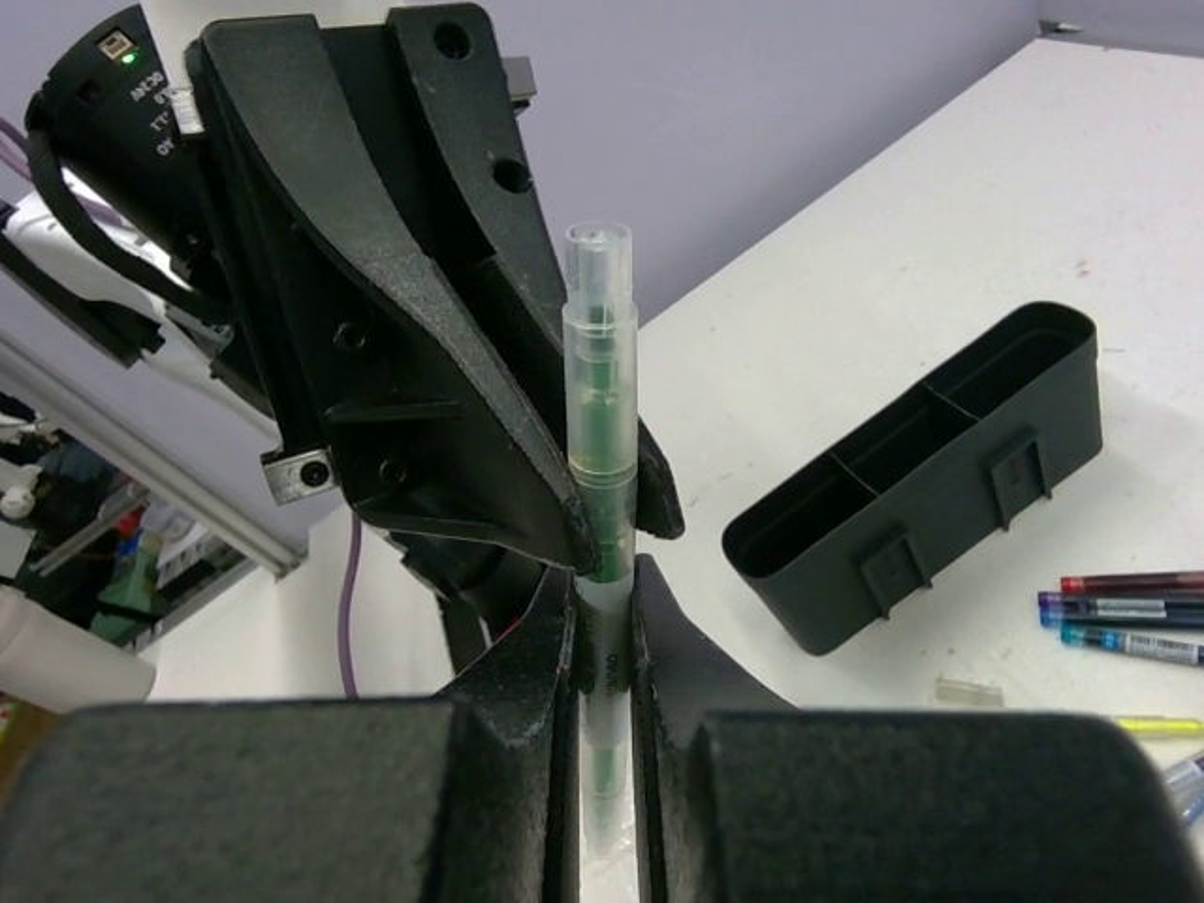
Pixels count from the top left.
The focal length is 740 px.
**Question:** How wide is the black organiser from the gripper's point of view?
**Answer:** Approximately 4.0 inches.

**Question:** Report the longest visible dimension of the black organiser.
**Answer:** My estimate is 8.9 inches.

**Question:** How far is the black organiser seen at <981, 441> from the blue pen seen at <1093, 638>?
**Answer:** They're about 4.7 inches apart.

